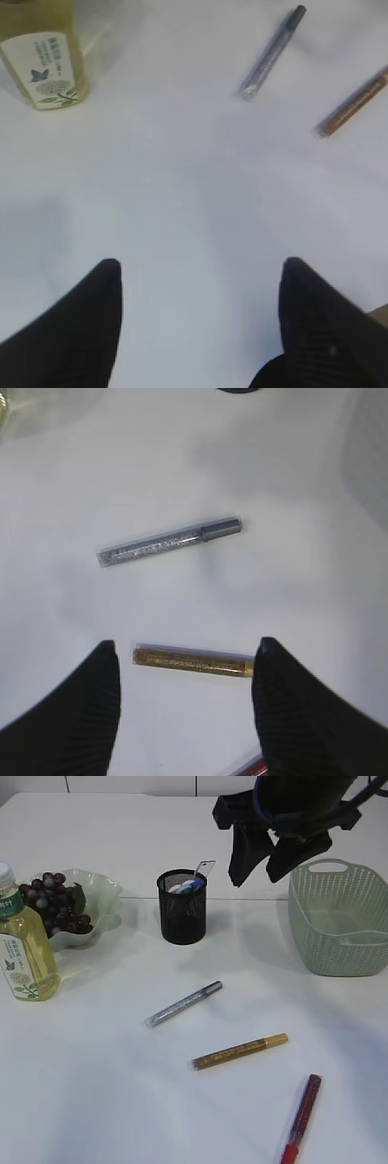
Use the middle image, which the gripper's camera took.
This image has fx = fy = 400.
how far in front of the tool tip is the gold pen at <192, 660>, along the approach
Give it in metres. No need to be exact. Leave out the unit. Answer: 0.18
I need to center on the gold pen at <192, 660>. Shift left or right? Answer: right
